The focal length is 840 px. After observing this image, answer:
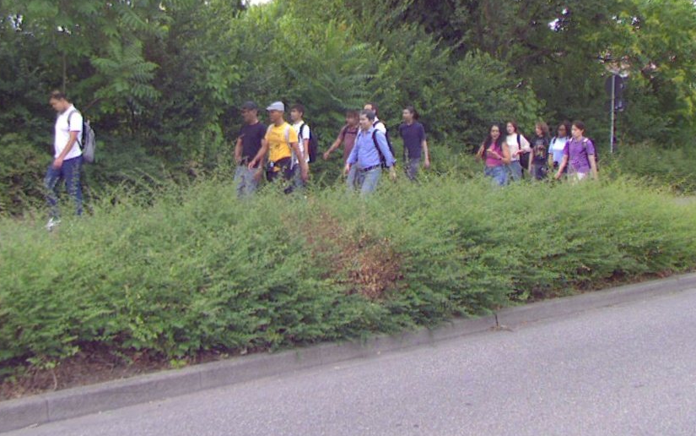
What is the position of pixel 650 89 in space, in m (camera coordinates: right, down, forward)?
(9.65, -4.04, 28.12)

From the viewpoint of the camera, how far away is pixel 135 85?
11119mm

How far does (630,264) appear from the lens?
896cm

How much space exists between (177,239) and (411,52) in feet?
42.8

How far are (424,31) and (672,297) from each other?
38.3ft

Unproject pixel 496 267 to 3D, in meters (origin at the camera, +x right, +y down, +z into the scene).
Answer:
(1.22, 0.38, 7.33)

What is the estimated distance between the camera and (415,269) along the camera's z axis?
21.8ft

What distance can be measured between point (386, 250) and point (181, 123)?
7.47 meters

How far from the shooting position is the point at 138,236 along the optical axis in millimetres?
5869

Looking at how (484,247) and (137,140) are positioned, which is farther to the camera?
(137,140)

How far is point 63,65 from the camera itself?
12.7 metres

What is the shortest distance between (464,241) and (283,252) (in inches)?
77.2

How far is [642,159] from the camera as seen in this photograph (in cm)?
2257

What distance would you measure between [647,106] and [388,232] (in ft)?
69.6

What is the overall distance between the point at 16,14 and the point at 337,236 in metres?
8.56

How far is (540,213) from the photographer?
799cm

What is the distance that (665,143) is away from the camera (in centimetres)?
2472

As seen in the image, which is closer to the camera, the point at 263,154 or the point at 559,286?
the point at 559,286

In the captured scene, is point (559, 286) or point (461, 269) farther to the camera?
point (559, 286)

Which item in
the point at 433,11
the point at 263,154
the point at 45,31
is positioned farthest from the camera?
the point at 433,11

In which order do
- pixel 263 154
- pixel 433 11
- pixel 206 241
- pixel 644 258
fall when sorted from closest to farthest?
1. pixel 206 241
2. pixel 644 258
3. pixel 263 154
4. pixel 433 11

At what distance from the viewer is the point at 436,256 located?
6.86 metres

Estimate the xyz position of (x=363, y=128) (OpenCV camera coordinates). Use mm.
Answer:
(197, -1213, 11793)
